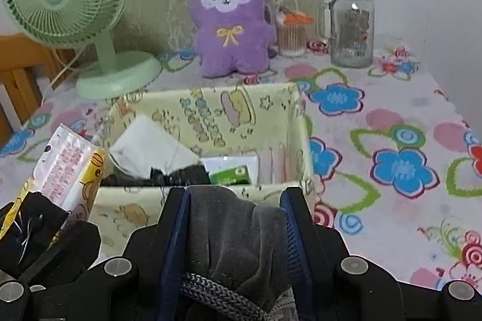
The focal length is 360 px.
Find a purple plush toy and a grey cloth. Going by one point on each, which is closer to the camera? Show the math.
Purple plush toy: at (235, 36), depth ≈ 58.8 cm
Grey cloth: at (235, 246), depth ≈ 10.3 cm
Depths: 10.3 < 58.8
Answer: grey cloth
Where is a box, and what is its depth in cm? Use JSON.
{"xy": [229, 120], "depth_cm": 38.6}
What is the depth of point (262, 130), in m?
0.39
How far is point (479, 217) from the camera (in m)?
0.29
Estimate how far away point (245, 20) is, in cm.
59.0
